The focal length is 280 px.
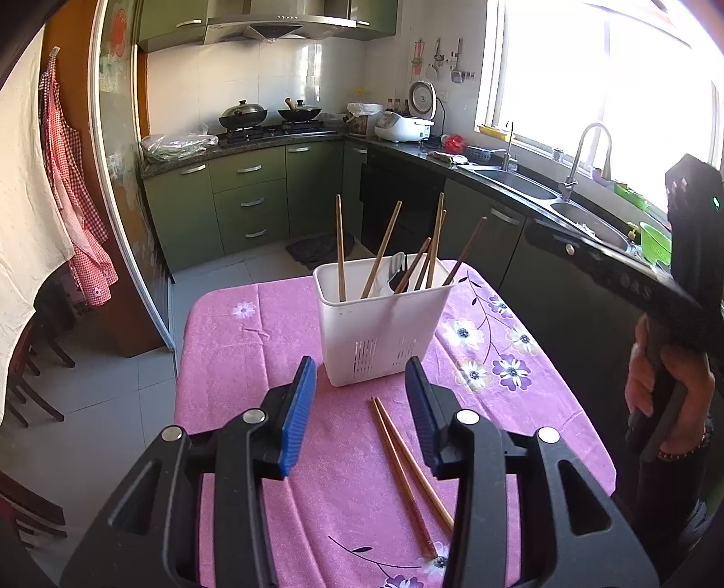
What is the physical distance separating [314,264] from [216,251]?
67.4 centimetres

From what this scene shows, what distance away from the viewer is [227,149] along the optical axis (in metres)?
1.30

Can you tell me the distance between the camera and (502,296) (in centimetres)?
101.2

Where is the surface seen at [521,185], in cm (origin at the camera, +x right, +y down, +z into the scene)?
(79.0, -54.3, 111.6)

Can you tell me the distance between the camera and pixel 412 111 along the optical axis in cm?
147.1

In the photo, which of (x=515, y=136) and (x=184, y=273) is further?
(x=184, y=273)

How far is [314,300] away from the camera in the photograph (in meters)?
0.49

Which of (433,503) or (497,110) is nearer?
(433,503)

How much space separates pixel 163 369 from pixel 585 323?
1796 mm

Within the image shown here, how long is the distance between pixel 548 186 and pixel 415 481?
1466 mm

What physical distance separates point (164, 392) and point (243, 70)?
6.884 ft

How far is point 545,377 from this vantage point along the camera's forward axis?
0.37 metres

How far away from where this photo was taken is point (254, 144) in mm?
1360

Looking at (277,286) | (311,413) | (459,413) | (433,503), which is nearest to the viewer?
(459,413)

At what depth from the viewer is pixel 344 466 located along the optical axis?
0.908ft

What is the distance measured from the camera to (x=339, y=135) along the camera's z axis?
158.4 cm

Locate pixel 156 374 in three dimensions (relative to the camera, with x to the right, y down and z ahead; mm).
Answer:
(-1002, 387, 1066)
